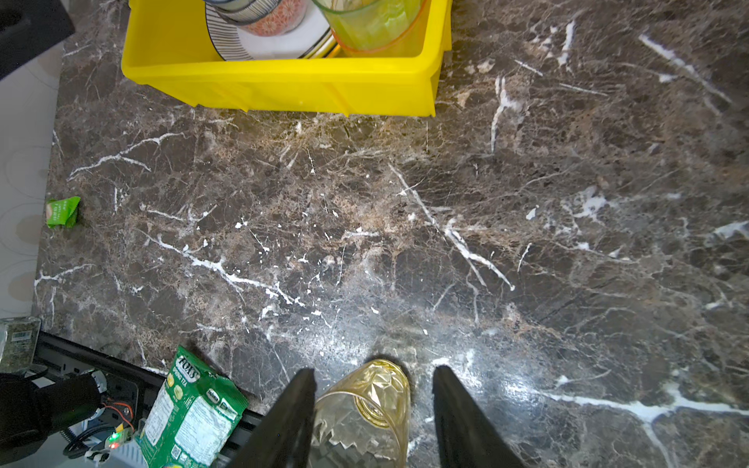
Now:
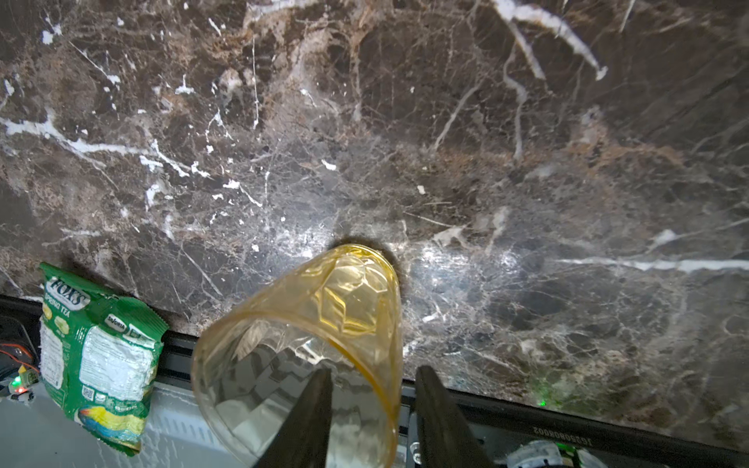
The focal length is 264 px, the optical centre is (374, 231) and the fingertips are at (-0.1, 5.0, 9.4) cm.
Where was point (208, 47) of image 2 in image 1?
[321, 244]
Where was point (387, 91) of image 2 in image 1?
[409, 278]
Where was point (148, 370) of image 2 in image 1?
[224, 438]
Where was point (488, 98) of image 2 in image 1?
[459, 290]
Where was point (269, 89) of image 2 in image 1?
[348, 268]
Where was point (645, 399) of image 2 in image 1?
out of view
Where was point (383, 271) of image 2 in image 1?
[401, 380]
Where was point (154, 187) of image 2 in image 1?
[268, 307]
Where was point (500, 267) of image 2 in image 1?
[472, 387]
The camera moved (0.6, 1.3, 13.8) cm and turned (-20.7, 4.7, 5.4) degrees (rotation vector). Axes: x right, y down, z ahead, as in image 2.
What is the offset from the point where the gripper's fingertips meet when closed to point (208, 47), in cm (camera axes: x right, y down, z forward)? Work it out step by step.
Same point in image 1: (321, 244)
Lens distortion: small, but non-square pixels can throw off triangulation
Estimated depth ≈ 15.7 cm
Right of the camera ≈ -9.9 cm
Down from the camera ≈ -10.3 cm
Offset = (right, down, depth) - fingertips = (-9.9, -10.3, 15.7) - (-0.1, 5.0, 9.4) = (-9.8, -15.3, 6.3) cm
Between the fingers? no
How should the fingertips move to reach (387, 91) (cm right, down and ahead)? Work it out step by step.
Same point in image 1: (409, 278)
Lens distortion: small, but non-square pixels can throw off triangulation
Estimated depth ≈ 14.1 cm
Right of the camera ≈ 0.7 cm
Down from the camera ≈ -7.0 cm
Offset = (right, down, depth) - fingertips = (0.7, -7.0, 14.1) - (-0.1, 5.0, 9.4) = (0.8, -12.0, 4.7) cm
Between the fingers? no
